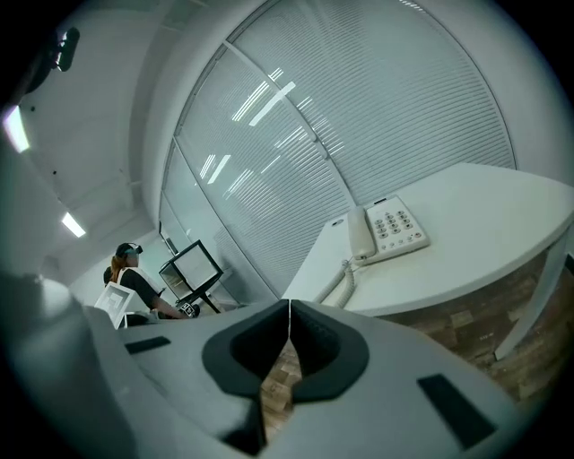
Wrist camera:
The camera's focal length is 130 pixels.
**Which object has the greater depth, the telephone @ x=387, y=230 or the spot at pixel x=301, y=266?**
The spot at pixel x=301, y=266, I'd say.

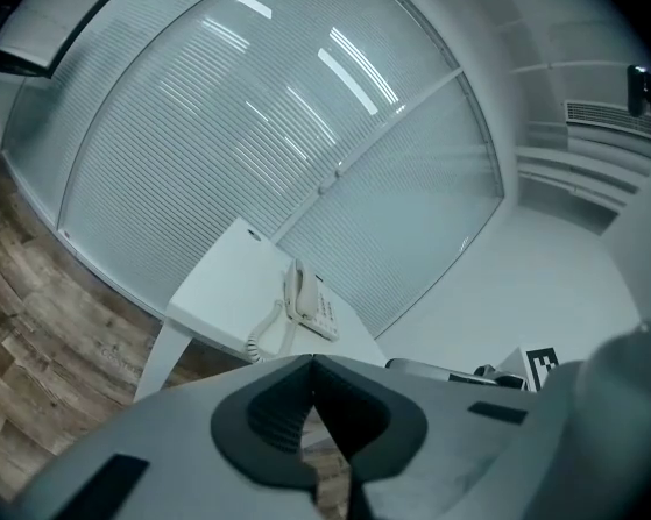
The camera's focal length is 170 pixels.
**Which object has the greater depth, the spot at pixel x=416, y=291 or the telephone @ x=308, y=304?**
The spot at pixel x=416, y=291, I'd say.

